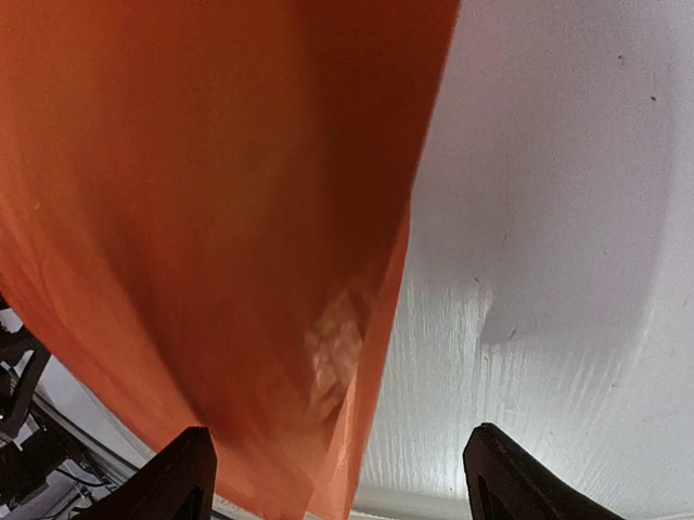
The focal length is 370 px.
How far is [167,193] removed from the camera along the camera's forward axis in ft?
0.417

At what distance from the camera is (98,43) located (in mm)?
111

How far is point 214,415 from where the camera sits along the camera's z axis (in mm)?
178

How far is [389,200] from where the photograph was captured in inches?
4.12

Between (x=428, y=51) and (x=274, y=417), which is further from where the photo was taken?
(x=274, y=417)

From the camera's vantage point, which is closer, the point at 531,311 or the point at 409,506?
the point at 531,311

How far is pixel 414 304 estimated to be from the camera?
11.6cm

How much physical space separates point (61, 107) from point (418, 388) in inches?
7.80

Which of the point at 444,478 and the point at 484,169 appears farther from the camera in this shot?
the point at 444,478

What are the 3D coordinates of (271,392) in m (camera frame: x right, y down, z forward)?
(-0.029, 0.057, 0.153)

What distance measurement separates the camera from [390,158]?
9.9 centimetres

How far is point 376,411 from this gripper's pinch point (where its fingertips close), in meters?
0.049

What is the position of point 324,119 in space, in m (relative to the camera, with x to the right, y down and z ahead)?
(-0.004, -0.039, 0.099)

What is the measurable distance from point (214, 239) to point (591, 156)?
0.399 ft

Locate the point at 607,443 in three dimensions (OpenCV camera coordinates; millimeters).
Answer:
(104, 71, 106)

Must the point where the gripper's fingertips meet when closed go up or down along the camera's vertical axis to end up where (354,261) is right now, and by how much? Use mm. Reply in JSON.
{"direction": "up", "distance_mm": 51}

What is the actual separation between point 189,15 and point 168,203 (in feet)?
0.223

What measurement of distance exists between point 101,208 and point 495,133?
0.159 meters

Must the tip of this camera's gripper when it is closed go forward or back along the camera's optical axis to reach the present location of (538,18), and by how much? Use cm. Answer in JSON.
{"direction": "back", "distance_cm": 2.3}

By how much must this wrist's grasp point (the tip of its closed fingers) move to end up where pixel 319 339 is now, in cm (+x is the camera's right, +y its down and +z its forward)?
(-0.9, -2.3, 3.8)

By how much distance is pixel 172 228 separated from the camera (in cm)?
13.3

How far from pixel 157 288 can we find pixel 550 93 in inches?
6.34

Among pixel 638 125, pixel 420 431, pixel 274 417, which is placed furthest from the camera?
pixel 274 417

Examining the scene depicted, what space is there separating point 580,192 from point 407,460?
13.0 centimetres

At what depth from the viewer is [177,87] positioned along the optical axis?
0.354 feet

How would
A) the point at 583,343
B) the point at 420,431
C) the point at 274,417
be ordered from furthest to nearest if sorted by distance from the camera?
the point at 274,417 > the point at 420,431 > the point at 583,343

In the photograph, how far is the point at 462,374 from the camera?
0.391 feet
